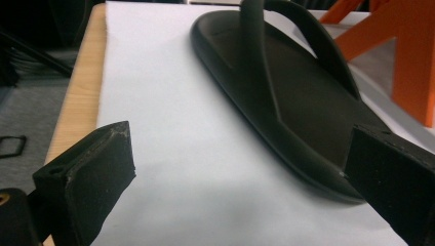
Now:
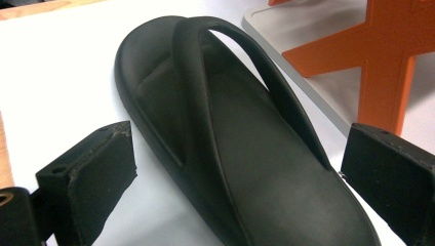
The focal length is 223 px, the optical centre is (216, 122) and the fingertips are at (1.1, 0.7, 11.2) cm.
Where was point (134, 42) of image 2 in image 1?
[210, 17]
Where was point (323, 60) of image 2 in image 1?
[365, 39]
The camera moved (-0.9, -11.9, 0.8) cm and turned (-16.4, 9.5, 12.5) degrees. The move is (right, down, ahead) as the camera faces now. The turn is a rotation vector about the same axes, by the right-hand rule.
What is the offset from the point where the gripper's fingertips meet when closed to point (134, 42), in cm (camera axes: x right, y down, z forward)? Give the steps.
In image 1: (210, 17)
Lens distortion: small
Corrected for the turn = (210, 17) rotated by (16.4, -9.5, -12.5) degrees = (131, -71)
Shift in y = -71 - 42 = -113 px
Pixels from centre = -71 - 122 = -193 px
Depth = (focal length * move down - pixels from centre * move ahead) / shift = (223 * (-11.9) - (-193) * 0.8) / (-113) = (-2653.7 - (-154.4)) / (-113) = -2499.3 / (-113) = 22.1 cm
Right of the camera = (x - centre x) * depth / focal length = (134 - 216) * 22.1 / 223 = -8.1 cm
Down from the camera = (y - centre y) * depth / focal length = (42 - 122) * 22.1 / 223 = -7.9 cm
Offset = (right, down, depth) - fingertips = (-8.1, -7.9, 22.1) - (1.1, 0.7, 11.2) = (-9.2, -8.6, 10.9) cm
Between the fingers? no
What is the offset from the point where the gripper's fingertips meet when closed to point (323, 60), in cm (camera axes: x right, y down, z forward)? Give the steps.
In image 1: (365, 39)
Lens distortion: small
Corrected for the turn = (365, 39) rotated by (16.4, -9.5, -12.5) degrees = (308, -63)
Shift in y = -63 - 60 = -123 px
Pixels from centre = -63 - 122 = -185 px
Depth = (focal length * move down - pixels from centre * move ahead) / shift = (223 * (-11.9) - (-185) * 0.8) / (-123) = (-2653.7 - (-148)) / (-123) = -2505.7 / (-123) = 20.4 cm
Right of the camera = (x - centre x) * depth / focal length = (323 - 216) * 20.4 / 223 = 9.8 cm
Down from the camera = (y - centre y) * depth / focal length = (60 - 122) * 20.4 / 223 = -5.7 cm
Offset = (right, down, depth) - fingertips = (9.8, -5.7, 20.4) - (1.1, 0.7, 11.2) = (8.7, -6.4, 9.2) cm
Between the fingers? no
